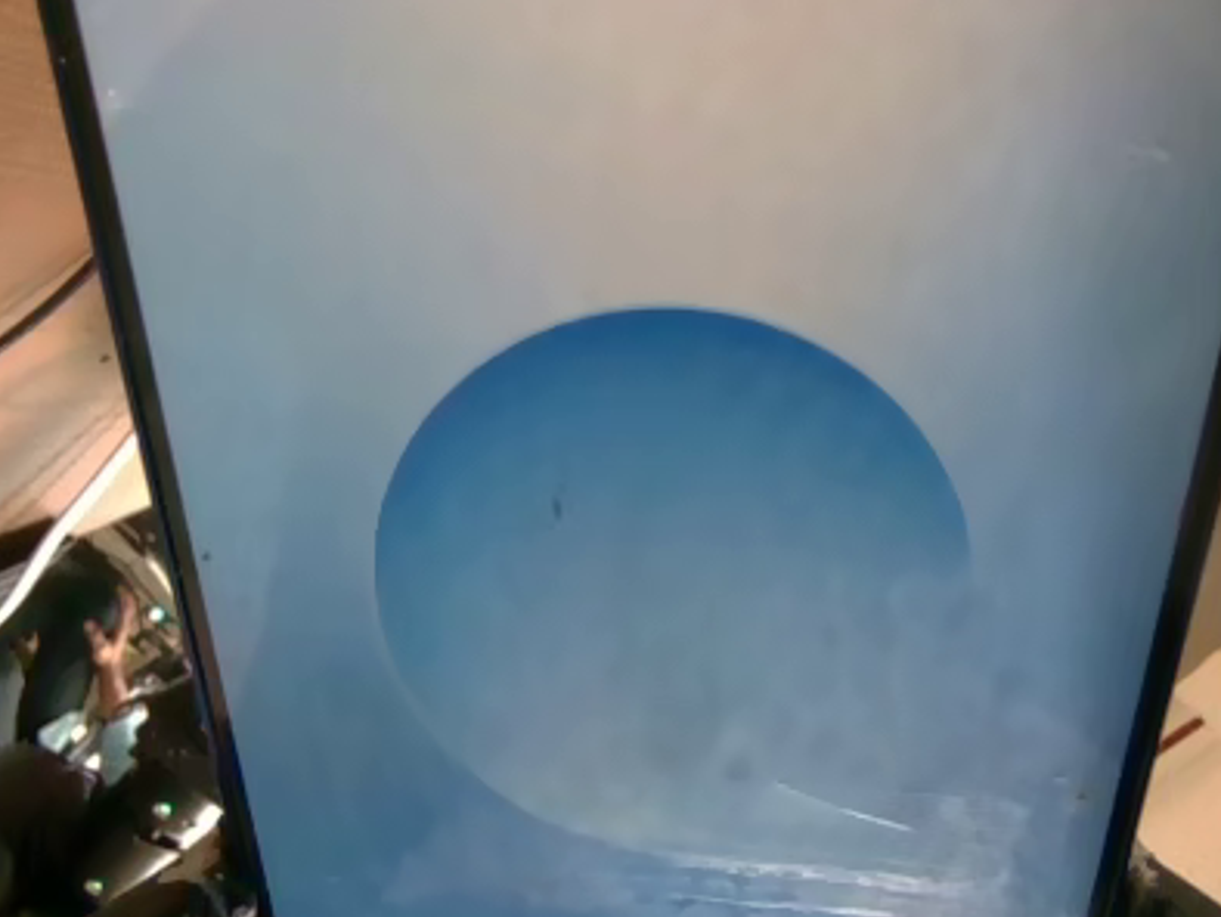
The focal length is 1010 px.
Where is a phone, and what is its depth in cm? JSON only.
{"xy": [689, 308], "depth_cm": 7.0}
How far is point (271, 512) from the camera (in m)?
0.076
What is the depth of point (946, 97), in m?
0.064
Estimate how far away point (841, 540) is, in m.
0.076
